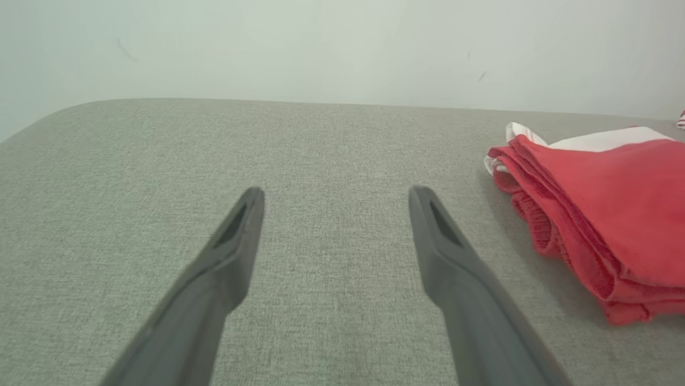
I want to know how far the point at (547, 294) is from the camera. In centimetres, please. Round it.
Maybe 22 centimetres.
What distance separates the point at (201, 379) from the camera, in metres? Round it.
Around 0.07 metres.
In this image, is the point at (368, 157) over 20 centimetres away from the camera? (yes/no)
yes
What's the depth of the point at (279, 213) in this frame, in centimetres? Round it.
Somewhere near 25 centimetres.
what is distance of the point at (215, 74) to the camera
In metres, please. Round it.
It's roughly 0.58 metres from the lens.
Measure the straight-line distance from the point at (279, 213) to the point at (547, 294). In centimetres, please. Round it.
It's about 18 centimetres.
